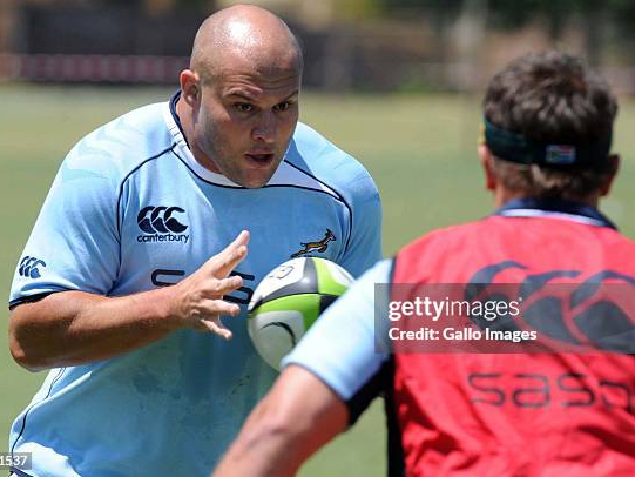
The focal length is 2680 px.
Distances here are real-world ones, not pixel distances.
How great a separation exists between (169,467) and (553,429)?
3.51m

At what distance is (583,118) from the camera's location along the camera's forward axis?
6.31 meters

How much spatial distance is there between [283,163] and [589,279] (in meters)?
3.80

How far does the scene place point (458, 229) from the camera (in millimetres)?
6450

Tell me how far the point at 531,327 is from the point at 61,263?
303 centimetres

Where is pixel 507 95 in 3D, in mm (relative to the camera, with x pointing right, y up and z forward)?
(455, 341, 6419)

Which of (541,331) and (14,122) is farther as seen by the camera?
(14,122)

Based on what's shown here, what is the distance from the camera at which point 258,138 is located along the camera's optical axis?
920cm

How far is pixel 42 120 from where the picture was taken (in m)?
70.3

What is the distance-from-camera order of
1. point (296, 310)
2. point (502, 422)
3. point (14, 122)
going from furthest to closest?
point (14, 122) → point (296, 310) → point (502, 422)

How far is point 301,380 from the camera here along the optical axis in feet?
20.2

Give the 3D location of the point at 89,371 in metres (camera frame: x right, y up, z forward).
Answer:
(-0.81, -0.47, 9.48)

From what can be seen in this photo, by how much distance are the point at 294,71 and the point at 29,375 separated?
39.5ft

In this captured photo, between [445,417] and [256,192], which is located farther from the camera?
[256,192]

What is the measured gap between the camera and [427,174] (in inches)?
1923

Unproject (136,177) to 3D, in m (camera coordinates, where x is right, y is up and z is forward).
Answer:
(-0.63, 0.21, 9.40)

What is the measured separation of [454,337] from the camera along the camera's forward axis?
20.9 feet

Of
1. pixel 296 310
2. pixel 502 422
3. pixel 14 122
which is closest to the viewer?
pixel 502 422

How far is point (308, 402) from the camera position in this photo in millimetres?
6125

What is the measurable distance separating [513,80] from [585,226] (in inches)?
15.3

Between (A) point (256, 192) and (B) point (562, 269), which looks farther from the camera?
(A) point (256, 192)

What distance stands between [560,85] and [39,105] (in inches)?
2899

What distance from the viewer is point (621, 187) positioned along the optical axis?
45108mm
